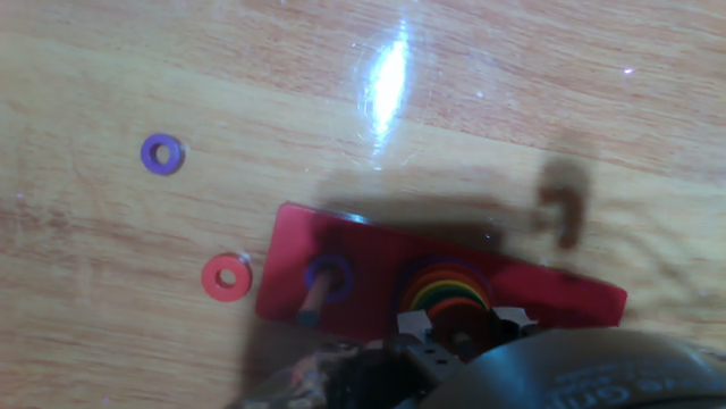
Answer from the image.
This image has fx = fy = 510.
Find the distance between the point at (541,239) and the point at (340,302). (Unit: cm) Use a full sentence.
Taking depth into account, the point at (541,239) and the point at (340,302) are 10.8 cm apart.
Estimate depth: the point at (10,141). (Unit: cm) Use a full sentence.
The image puts the point at (10,141) at a depth of 25.8 cm.
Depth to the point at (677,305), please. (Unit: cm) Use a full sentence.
The distance from the camera to the point at (677,305) is 26.9 cm.
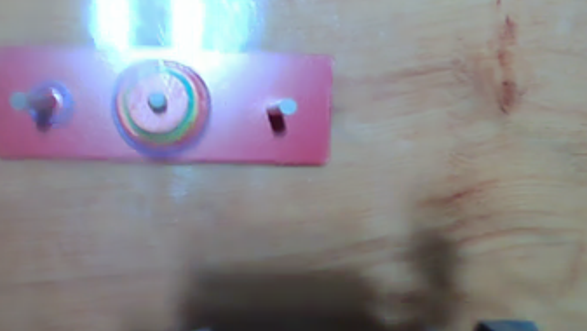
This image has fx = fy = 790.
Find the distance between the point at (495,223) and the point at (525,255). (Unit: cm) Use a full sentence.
Taking depth into account, the point at (495,223) and the point at (525,255) are 2.3 cm apart.
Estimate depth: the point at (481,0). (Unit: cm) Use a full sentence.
The image puts the point at (481,0) at a depth of 43.6 cm.
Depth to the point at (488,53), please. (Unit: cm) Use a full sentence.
The distance from the camera to the point at (488,53) is 43.8 cm.
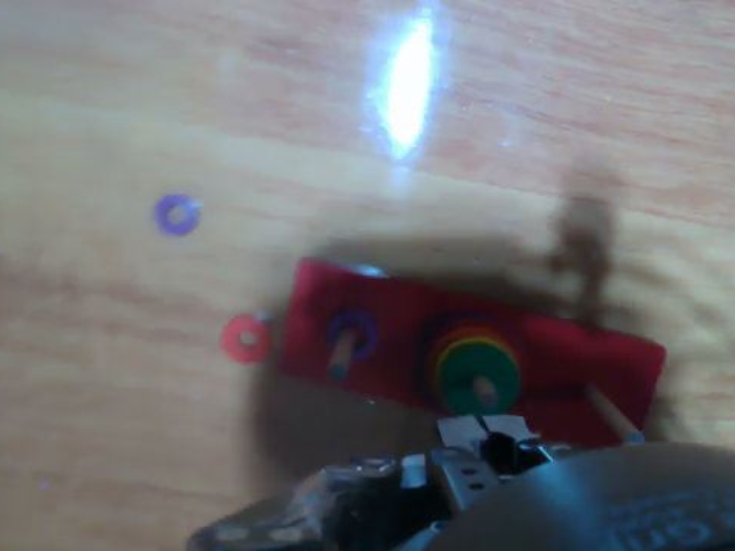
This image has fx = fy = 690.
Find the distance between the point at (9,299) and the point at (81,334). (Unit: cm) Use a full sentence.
Taking depth into account, the point at (9,299) and the point at (81,334) are 4.5 cm apart.
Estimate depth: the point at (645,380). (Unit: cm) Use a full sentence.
The image puts the point at (645,380) at a depth of 37.2 cm.
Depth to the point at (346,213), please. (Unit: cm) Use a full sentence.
The distance from the camera to the point at (346,213) is 37.6 cm.
